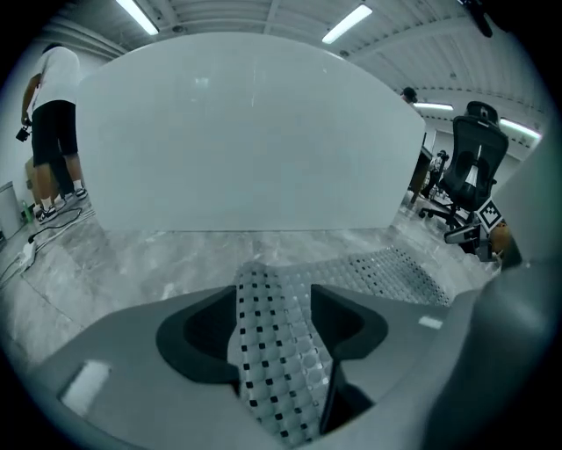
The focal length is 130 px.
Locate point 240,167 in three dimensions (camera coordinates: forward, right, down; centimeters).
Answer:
(33.9, -10.5, -15.3)

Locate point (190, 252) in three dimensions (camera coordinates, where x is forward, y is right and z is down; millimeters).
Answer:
(324, -242, 81)

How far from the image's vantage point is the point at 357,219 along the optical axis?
534 mm

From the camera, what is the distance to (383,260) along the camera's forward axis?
0.379m

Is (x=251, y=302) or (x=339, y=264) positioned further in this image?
(x=339, y=264)

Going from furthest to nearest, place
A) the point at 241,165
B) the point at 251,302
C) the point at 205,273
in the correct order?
the point at 241,165 > the point at 205,273 > the point at 251,302

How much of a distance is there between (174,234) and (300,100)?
54.6 cm

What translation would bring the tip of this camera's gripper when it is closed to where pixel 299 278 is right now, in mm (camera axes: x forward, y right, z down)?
(193, 41, 78)

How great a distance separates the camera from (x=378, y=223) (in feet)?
1.930

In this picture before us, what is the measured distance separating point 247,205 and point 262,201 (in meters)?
0.047

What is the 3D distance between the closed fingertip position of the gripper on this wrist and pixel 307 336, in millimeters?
175

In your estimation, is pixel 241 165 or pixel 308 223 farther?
pixel 308 223

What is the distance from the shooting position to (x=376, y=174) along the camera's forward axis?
433 mm

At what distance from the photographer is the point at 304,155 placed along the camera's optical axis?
355 millimetres

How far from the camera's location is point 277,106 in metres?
0.272

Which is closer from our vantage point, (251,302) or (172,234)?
(251,302)

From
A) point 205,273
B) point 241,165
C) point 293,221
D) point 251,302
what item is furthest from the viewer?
point 293,221

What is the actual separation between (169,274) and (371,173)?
71.0 centimetres

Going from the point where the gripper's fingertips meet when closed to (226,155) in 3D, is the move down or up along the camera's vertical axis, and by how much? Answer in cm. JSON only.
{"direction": "up", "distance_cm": 23.4}

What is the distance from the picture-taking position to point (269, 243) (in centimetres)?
40.6

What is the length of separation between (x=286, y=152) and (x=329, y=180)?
0.564 feet

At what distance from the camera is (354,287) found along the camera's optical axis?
28.8 cm

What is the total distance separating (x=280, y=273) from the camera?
309mm

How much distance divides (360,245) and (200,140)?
0.614 metres

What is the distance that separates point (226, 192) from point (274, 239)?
208 mm

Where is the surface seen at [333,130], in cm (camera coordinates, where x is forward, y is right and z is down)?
(32.7, 16.0, -27.3)

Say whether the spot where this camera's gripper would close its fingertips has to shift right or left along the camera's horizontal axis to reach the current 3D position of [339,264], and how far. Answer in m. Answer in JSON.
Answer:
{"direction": "right", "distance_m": 0.166}
